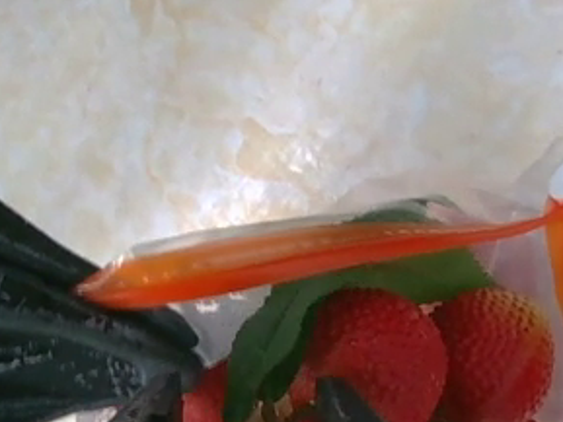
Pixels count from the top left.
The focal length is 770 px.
When you look at this photo, can you tell me which of the two, the point at (262, 90) or the point at (277, 244), is positioned farther away from the camera that took it?
Answer:
The point at (262, 90).
Which one is closer up, the point at (250, 10) or the point at (150, 317)?
Answer:
The point at (150, 317).
What's the front-to-back distance from the point at (441, 253) to the point at (281, 185), relative to the camera? Roughly is fine.
Answer:
20 centimetres.
Checking: how far is the point at (180, 211) from my camera right now? Roughly is fine.
Answer:
40 centimetres.
